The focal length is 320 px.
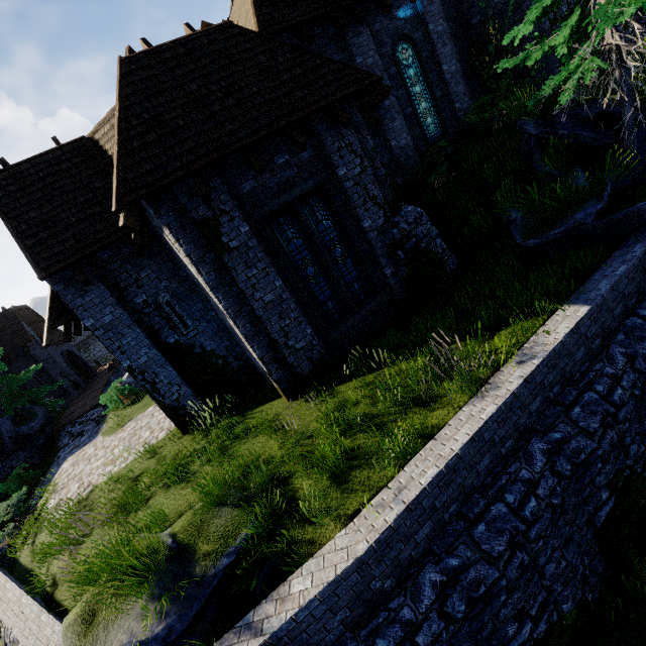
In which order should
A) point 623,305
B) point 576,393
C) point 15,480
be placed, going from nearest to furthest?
point 576,393
point 623,305
point 15,480

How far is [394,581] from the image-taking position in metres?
4.79

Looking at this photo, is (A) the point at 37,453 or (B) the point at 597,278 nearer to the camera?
(B) the point at 597,278

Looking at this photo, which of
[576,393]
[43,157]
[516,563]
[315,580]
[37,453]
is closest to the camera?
[315,580]

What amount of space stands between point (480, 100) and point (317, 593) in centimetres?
1588

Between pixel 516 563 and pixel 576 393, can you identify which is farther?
pixel 576 393

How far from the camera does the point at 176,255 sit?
931 cm

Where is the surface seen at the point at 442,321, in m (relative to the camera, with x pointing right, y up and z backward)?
(2.94, 0.04, -7.93)

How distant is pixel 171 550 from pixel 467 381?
5.92 m

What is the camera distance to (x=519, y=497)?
17.1 feet

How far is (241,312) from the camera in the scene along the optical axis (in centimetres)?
793

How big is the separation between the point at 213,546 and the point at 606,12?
40.2ft

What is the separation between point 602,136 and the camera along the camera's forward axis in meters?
8.20

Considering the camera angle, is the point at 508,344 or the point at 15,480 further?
the point at 15,480

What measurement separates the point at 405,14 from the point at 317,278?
1159 cm

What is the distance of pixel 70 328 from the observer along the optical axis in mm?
9891

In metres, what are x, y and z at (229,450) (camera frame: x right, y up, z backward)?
(-2.40, -3.29, -8.31)

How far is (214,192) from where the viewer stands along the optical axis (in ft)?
23.6

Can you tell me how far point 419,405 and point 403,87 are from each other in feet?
41.2

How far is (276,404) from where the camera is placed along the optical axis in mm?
9047

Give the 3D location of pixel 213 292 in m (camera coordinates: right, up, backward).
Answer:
(-2.58, 0.73, -7.61)

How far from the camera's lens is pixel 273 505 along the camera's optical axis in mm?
5703

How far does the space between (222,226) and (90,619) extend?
7.21 metres
